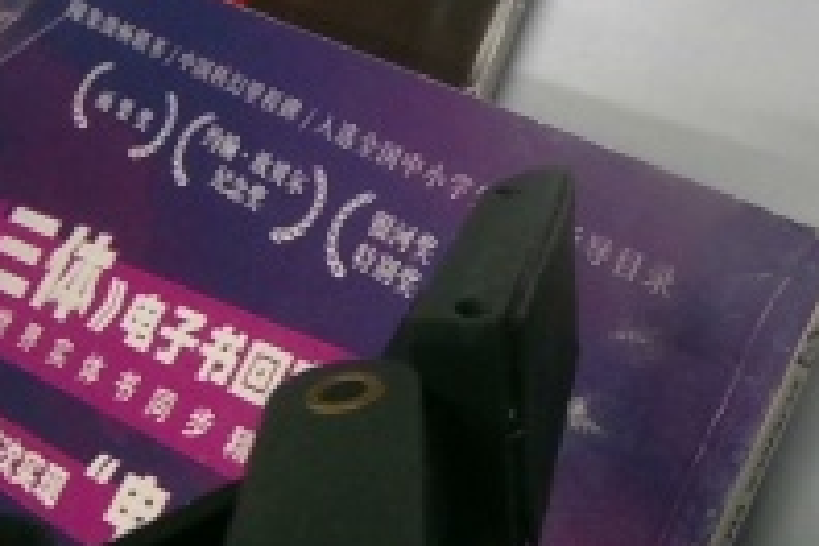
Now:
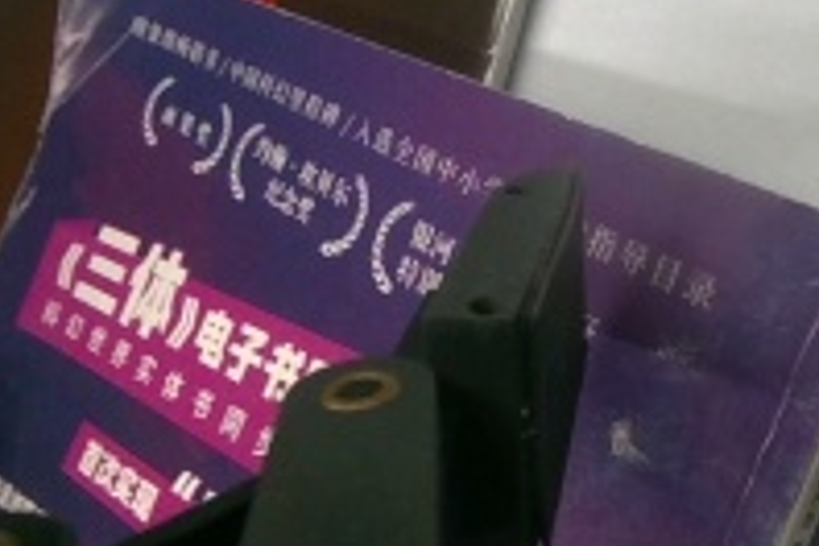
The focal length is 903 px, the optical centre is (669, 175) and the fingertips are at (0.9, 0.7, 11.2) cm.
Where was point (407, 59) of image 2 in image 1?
[380, 63]
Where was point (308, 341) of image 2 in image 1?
[251, 324]
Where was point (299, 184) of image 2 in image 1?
[251, 172]
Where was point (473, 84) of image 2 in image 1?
[446, 89]
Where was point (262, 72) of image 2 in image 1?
[216, 64]
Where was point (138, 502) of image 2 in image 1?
[43, 487]
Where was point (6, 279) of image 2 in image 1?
out of view
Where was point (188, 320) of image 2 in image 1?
[113, 303]
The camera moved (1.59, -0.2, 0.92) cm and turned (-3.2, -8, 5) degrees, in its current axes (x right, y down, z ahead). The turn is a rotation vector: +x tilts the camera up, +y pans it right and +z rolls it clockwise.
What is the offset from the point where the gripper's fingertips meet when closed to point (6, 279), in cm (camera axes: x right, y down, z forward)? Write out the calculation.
Match in image 1: out of view, so can't triangulate
Depth by eye ≈ 19.2 cm
Right of the camera ≈ -14.3 cm
Down from the camera ≈ 2.2 cm
From the fingertips = (right, down, depth) - fingertips = (-14.3, 2.2, 19.2) - (0.9, 0.7, 11.2) = (-15.2, 1.5, 8.0) cm
Between the fingers? no
